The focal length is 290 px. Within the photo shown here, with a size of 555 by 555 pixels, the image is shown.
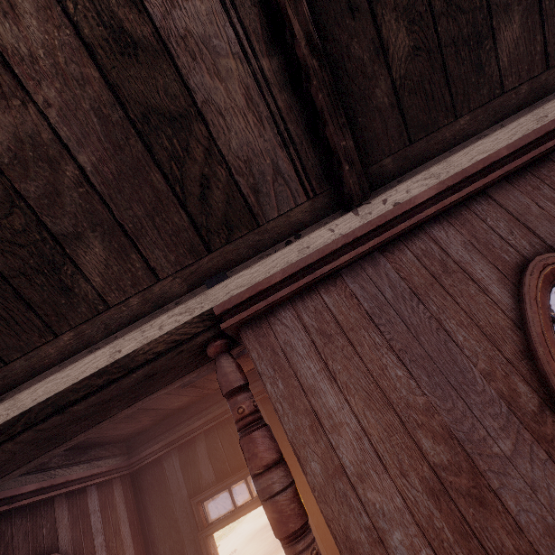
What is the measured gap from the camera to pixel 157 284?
98.6 inches

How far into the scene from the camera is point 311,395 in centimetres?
197

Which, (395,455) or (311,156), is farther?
(311,156)

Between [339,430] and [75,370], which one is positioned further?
[75,370]

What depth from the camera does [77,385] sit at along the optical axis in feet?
7.31

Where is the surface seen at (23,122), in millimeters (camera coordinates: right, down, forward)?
(-1775, -1085, 2026)

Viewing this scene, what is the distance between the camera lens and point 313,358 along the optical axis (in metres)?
2.07

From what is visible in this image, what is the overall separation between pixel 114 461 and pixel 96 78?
6.17 meters

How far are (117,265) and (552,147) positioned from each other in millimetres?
3650

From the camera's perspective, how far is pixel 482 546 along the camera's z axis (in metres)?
1.51

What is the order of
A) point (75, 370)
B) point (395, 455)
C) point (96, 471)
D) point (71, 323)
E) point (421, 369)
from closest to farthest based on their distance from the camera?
point (395, 455) < point (421, 369) < point (75, 370) < point (71, 323) < point (96, 471)

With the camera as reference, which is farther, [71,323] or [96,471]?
[96,471]

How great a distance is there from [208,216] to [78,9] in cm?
154

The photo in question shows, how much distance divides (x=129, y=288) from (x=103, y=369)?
67 centimetres

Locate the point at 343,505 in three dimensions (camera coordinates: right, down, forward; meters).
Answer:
(0.39, 1.35, 1.69)

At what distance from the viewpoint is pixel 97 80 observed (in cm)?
205

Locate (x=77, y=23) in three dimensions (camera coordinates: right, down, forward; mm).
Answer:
(-1340, -1694, 1944)

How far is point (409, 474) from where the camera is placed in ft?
5.56

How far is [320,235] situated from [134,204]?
151cm

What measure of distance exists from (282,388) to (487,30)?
134 inches

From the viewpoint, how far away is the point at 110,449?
544 centimetres

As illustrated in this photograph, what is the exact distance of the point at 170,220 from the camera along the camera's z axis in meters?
2.39

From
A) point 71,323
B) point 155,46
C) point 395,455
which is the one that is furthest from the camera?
point 71,323
